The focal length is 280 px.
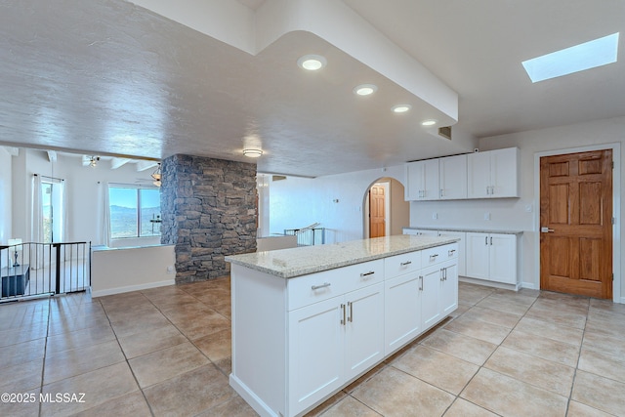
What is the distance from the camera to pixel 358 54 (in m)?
1.77

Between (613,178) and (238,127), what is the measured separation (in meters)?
4.93

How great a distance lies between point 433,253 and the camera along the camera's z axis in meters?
2.84

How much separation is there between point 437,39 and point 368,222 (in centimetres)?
589

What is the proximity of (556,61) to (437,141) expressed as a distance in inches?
63.3

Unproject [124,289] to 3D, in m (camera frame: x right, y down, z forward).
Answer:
(-2.99, 1.29, 4.52)

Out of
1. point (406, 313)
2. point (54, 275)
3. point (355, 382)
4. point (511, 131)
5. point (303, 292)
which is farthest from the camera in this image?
point (54, 275)

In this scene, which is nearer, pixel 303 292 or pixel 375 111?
pixel 303 292

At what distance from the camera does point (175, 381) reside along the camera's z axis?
6.98 ft

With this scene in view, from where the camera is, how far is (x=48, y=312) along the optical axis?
3619mm

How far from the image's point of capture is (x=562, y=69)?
2564mm

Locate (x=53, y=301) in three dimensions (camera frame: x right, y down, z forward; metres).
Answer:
(-3.71, 1.33, 4.06)

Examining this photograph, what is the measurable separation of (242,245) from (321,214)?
3.13 meters

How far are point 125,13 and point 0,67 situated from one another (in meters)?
1.31

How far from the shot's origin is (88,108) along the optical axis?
2.68 metres

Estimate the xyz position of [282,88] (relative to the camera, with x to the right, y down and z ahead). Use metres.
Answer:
(-0.24, -0.96, 2.27)

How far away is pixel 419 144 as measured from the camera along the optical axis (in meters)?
4.29

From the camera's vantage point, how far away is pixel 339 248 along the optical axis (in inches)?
97.9

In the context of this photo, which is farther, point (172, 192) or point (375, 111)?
point (172, 192)

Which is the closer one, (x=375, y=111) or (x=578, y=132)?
(x=375, y=111)

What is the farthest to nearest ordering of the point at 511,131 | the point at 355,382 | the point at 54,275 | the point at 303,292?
1. the point at 54,275
2. the point at 511,131
3. the point at 355,382
4. the point at 303,292

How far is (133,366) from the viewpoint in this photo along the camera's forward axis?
7.64ft

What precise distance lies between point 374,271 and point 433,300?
1.14 meters
